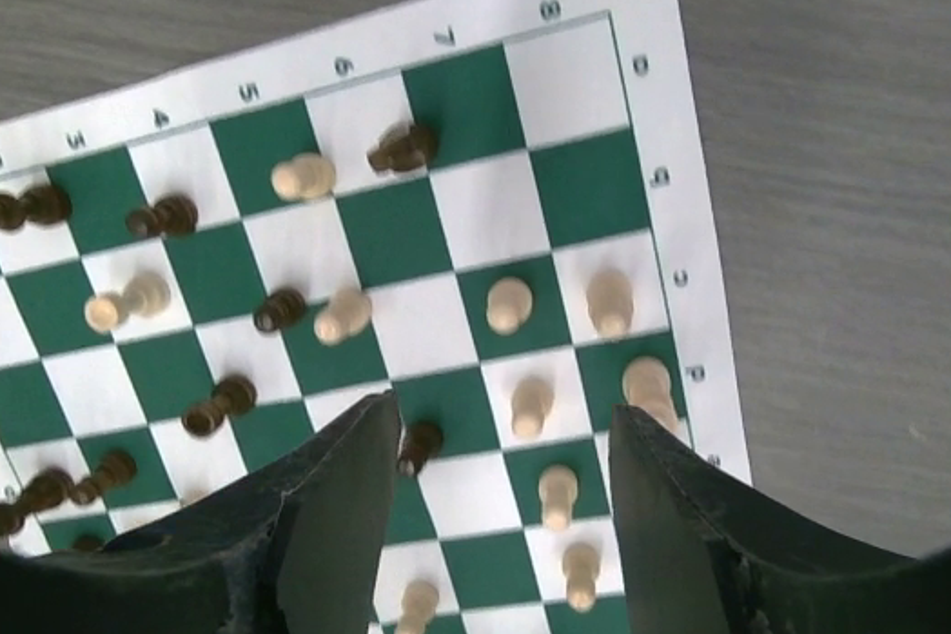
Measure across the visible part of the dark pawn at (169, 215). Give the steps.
True size ≈ 2.6 cm
Edge pixels: (125, 218), (196, 214)
Size in the image = sqrt((196 - 125)^2 + (218 - 214)^2) = 71 px
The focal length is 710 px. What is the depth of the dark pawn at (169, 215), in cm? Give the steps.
Distance from the camera = focal length * true size / size in the image = 710 * 2.6 / 71 = 26.0 cm
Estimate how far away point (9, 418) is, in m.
0.308
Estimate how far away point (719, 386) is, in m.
0.266
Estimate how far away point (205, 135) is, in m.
0.260
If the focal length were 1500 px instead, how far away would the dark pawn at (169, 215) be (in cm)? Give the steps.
Distance from the camera = focal length * true size / size in the image = 1500 * 2.6 / 71 = 54.9 cm
